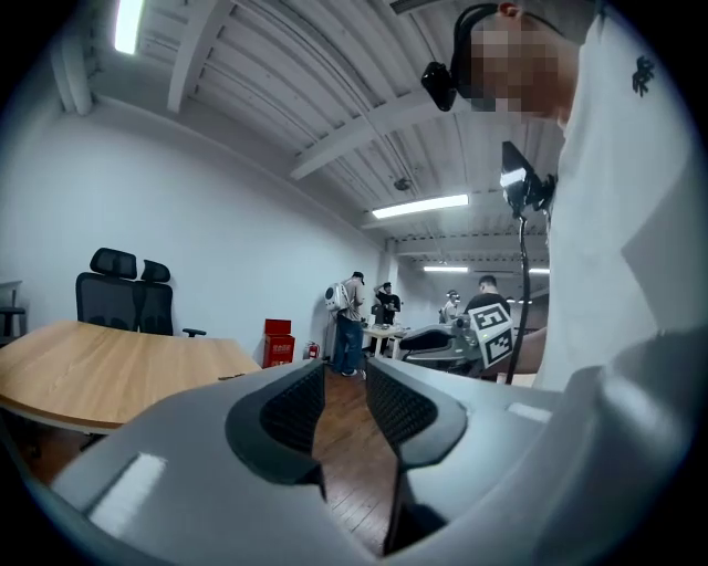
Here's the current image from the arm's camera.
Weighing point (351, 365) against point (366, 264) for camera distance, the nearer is point (351, 365).
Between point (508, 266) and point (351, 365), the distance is 12.7 feet.
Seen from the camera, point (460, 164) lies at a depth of 4.4 feet.
